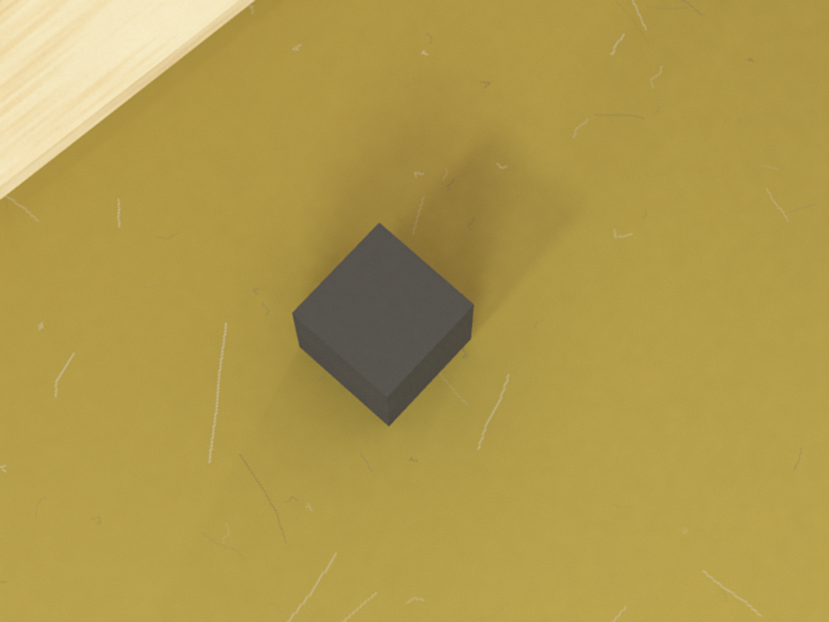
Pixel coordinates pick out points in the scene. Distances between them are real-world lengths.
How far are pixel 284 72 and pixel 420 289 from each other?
7.3 centimetres

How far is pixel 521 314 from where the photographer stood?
0.460 m

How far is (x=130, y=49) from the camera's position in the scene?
472mm

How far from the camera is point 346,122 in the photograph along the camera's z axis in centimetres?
47.3

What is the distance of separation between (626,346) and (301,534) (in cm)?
8.3

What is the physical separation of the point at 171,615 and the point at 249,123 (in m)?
0.113

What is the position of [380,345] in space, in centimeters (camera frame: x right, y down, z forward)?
(-0.7, 0.7, 43.0)

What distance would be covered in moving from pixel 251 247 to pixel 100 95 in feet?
0.161

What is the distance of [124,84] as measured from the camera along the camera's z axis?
0.469m

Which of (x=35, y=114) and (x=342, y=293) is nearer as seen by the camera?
(x=342, y=293)

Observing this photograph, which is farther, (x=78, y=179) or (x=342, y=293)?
(x=78, y=179)

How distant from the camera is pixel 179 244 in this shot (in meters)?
0.465

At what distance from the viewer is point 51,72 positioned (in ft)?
1.542

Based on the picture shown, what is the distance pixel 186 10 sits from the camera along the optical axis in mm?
474

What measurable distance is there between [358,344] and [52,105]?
9.6 cm

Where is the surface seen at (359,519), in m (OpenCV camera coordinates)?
(-0.012, 0.045, 0.447)

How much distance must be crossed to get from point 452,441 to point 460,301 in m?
0.036

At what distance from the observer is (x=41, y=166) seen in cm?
47.0

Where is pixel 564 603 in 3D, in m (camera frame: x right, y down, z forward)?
(0.032, 0.062, 0.442)

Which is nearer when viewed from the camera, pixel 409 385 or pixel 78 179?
pixel 409 385

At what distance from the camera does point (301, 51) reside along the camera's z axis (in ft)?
1.568
